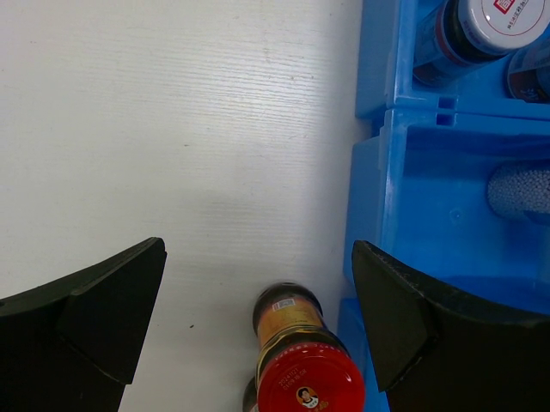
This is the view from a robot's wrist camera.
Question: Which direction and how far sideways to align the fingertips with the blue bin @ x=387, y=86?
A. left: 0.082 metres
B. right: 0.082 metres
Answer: B. right: 0.082 metres

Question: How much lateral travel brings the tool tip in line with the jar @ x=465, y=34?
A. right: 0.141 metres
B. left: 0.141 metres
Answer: A. right: 0.141 metres

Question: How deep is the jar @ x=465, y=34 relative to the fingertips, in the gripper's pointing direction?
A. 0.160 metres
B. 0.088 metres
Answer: A. 0.160 metres

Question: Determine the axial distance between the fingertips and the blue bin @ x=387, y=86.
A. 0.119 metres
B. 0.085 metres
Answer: A. 0.119 metres

